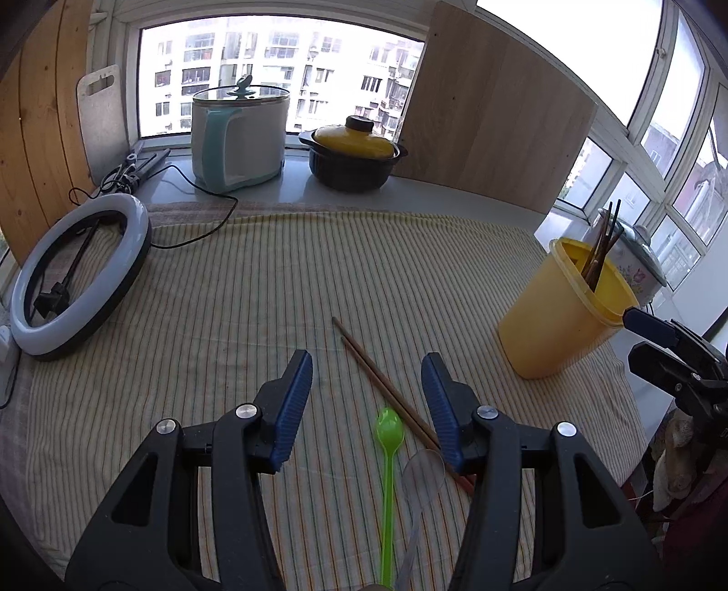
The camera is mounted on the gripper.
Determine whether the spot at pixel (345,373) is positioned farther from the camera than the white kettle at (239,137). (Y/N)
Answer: N
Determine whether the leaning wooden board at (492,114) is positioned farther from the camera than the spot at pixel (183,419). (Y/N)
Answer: Y
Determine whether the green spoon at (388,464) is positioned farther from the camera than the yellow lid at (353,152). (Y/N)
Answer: N
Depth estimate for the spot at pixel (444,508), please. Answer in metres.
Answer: 0.174 metres
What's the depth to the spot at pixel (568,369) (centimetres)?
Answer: 31.0 centimetres
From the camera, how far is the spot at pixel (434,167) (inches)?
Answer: 22.3 inches
